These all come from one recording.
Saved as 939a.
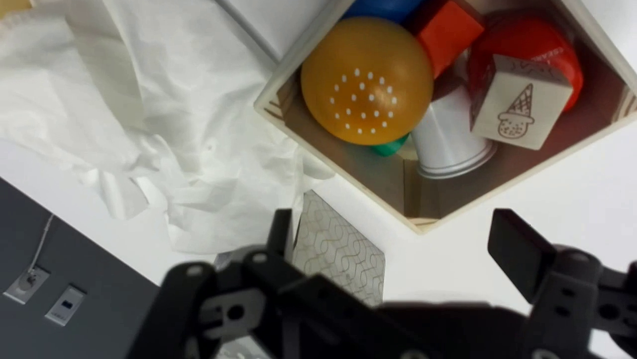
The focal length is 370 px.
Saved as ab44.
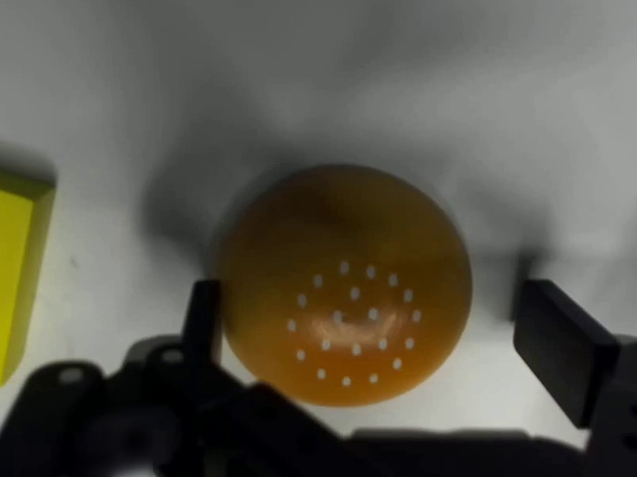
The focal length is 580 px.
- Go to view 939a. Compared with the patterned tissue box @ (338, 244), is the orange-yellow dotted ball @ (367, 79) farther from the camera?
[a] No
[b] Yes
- [a] No
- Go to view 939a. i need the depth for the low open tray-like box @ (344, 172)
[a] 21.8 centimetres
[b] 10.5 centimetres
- [a] 21.8 centimetres
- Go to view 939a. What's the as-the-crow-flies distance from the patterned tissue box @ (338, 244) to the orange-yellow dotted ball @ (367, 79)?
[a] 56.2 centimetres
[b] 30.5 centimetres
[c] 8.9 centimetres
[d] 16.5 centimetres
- [d] 16.5 centimetres
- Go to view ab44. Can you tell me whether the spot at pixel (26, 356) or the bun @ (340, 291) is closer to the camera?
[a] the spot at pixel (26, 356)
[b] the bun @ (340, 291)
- [b] the bun @ (340, 291)
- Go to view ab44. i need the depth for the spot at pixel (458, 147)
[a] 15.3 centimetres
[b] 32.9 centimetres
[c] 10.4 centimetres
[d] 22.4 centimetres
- [a] 15.3 centimetres
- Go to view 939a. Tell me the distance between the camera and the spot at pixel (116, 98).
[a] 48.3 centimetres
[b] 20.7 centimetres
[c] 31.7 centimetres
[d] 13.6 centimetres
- [b] 20.7 centimetres
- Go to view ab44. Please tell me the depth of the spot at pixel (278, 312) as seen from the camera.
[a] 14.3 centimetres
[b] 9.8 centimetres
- [a] 14.3 centimetres
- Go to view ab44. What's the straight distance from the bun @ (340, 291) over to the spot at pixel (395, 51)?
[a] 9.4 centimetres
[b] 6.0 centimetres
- [b] 6.0 centimetres
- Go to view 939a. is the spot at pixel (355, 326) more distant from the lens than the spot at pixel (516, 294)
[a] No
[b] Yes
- [a] No
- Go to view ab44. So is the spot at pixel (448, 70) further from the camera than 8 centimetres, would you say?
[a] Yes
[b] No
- [a] Yes
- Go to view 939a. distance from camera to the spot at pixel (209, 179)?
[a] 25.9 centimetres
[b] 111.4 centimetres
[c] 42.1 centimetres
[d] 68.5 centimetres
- [a] 25.9 centimetres
